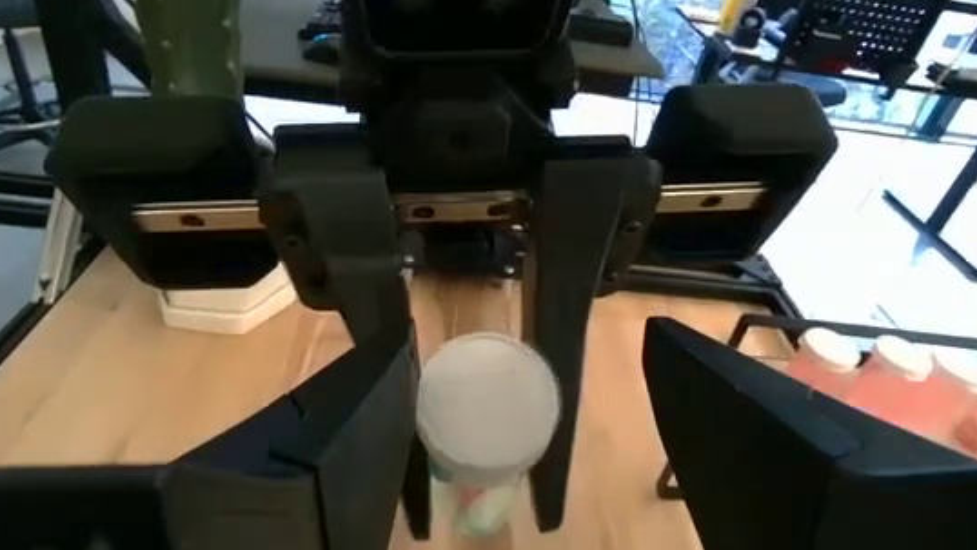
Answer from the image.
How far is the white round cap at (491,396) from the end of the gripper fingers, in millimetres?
14
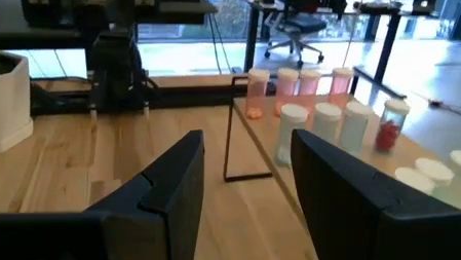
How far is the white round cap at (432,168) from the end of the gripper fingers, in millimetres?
218
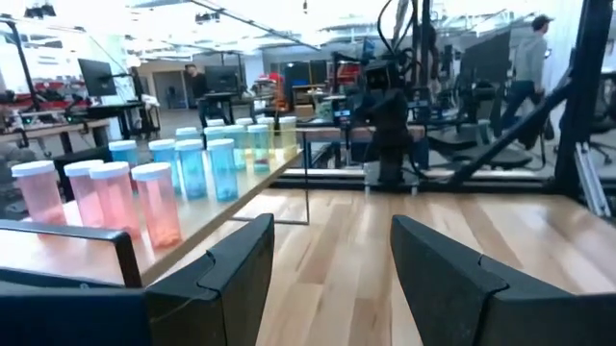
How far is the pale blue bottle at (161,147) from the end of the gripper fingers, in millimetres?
276
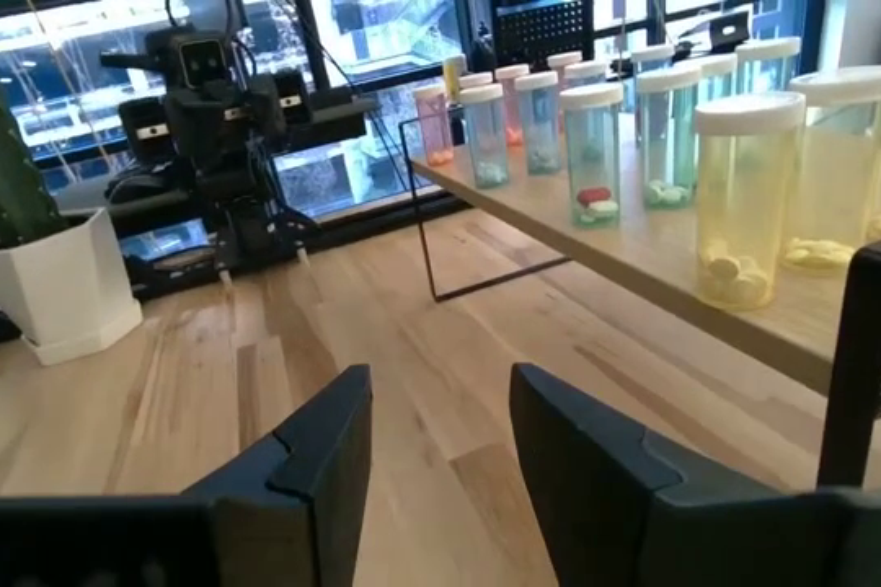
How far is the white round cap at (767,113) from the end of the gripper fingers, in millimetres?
115
